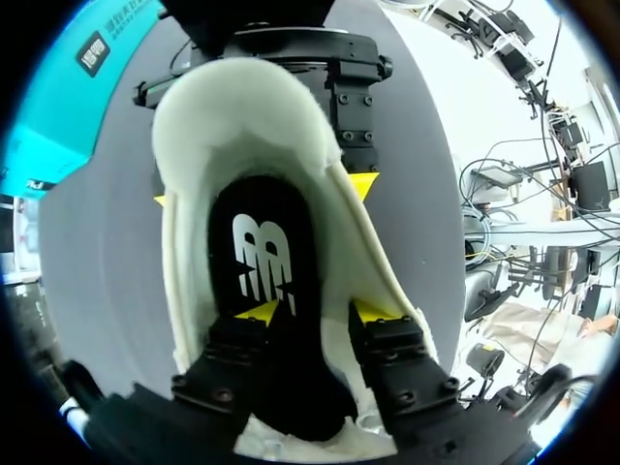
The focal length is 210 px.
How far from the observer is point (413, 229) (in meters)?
0.16

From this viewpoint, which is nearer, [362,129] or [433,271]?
[362,129]

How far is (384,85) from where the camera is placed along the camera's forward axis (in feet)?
0.54

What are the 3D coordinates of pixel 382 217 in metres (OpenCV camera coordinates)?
(0.054, -0.009, 0.156)

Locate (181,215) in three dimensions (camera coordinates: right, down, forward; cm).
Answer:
(-4.6, -0.5, 6.1)

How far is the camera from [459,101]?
2.963 ft

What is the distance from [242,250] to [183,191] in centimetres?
4.9

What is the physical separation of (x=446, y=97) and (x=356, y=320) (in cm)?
143.3

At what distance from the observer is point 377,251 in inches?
3.03

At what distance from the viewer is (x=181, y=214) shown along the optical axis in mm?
61

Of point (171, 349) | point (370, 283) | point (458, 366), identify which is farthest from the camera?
point (458, 366)

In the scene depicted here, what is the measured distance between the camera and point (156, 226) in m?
0.13

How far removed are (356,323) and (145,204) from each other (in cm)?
18.0

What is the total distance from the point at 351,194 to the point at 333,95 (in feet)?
0.20

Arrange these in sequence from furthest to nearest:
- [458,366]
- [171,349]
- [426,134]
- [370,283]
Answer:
[458,366] > [426,134] > [171,349] > [370,283]

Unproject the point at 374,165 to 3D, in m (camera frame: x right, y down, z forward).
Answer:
(0.031, -0.033, 0.099)

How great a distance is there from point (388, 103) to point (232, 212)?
0.17m

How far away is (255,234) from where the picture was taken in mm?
102

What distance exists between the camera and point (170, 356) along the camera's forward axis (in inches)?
4.96

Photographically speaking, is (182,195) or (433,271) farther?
(433,271)

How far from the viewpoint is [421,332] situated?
70mm

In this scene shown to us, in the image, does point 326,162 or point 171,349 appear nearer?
point 326,162

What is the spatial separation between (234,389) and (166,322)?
134 millimetres
